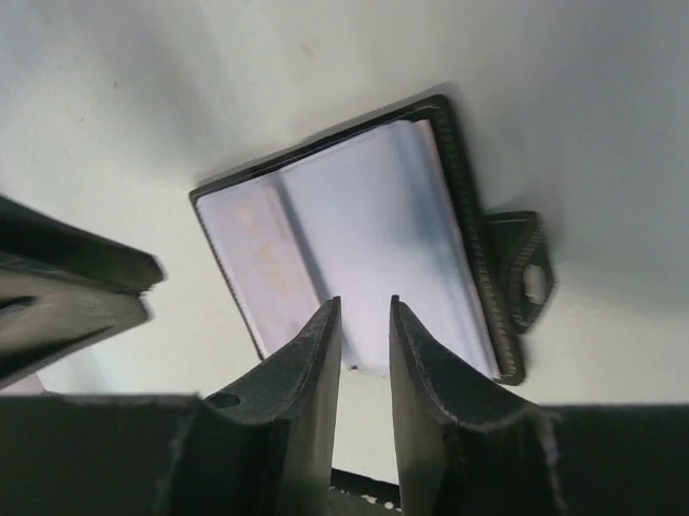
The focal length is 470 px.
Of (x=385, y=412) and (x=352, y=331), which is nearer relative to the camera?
(x=352, y=331)

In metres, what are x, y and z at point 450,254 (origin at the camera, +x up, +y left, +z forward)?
(0.001, -0.036, 0.156)

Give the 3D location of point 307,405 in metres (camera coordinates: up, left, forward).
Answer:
(-0.023, 0.006, 0.071)

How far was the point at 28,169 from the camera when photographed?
1.261 feet

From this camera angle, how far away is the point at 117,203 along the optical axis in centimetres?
31.0

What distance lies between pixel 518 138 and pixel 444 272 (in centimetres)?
5.1

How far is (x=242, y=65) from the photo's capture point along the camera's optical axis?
191 mm

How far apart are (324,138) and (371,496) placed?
199mm

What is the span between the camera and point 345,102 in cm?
16.7

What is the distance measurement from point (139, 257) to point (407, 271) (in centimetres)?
10.9

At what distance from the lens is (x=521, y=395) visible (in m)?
0.168

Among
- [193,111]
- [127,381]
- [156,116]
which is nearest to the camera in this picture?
[193,111]

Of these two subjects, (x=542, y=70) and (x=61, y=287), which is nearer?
(x=542, y=70)

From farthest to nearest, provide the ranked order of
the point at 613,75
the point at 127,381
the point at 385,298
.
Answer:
the point at 127,381 → the point at 385,298 → the point at 613,75

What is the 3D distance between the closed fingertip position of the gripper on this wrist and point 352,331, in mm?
53

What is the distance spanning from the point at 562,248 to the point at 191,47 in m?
0.175

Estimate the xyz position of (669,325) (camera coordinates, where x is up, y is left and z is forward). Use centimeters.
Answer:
(-1.9, -9.3, 12.7)

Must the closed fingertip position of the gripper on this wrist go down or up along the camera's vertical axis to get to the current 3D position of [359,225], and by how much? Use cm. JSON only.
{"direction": "up", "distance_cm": 2.9}

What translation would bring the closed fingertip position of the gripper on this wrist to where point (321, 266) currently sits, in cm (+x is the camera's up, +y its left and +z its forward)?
(1.4, 1.6, 4.8)

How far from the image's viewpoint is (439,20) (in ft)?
0.441

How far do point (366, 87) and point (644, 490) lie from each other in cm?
15.0

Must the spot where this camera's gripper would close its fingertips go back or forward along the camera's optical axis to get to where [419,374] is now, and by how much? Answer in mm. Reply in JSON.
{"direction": "back", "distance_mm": 63}

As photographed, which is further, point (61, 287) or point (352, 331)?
point (352, 331)

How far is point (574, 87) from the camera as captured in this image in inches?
4.69

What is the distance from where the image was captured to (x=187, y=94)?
221 millimetres

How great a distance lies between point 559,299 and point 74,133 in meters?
0.310

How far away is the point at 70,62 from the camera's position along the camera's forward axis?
0.277 metres
